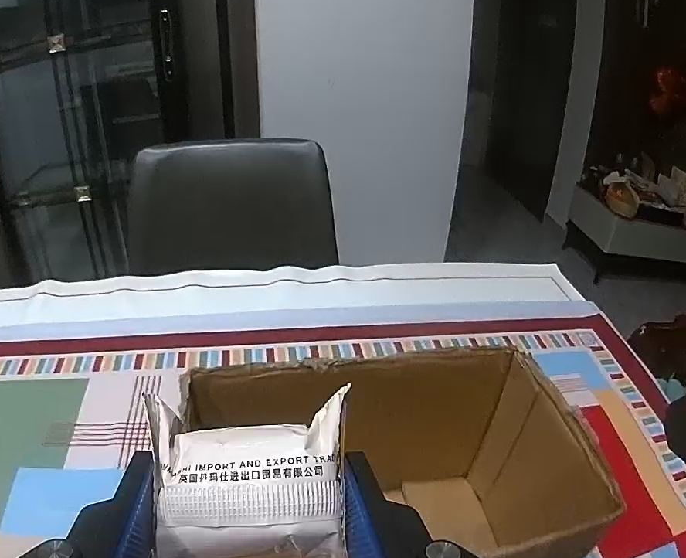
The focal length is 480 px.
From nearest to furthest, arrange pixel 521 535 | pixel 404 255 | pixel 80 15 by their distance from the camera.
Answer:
pixel 521 535 < pixel 80 15 < pixel 404 255

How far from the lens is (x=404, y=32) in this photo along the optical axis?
1.185 metres

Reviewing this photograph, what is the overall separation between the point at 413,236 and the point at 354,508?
1.474m

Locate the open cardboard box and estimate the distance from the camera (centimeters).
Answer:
(469, 437), 35.9 centimeters

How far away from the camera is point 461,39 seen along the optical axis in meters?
1.215

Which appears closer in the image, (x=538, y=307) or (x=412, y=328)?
(x=412, y=328)

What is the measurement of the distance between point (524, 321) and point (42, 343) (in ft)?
2.060

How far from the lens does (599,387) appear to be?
514mm

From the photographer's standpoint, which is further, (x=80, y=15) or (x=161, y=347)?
(x=80, y=15)

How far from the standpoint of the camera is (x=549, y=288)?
69.9cm

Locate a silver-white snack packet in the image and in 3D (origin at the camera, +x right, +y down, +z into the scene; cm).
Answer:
[249, 487], at (-1.9, 4.4, 9.3)

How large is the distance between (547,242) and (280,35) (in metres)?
2.016

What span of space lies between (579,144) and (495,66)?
1184 mm

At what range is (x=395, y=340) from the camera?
0.558 meters

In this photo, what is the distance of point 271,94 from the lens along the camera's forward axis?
1.226 m

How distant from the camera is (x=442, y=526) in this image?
342mm

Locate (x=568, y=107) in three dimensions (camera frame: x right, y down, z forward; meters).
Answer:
(1.330, -1.004, 2.400)

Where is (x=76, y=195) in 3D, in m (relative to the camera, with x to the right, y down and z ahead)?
(-0.855, -0.299, 1.373)

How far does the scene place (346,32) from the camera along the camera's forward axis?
1.164 m
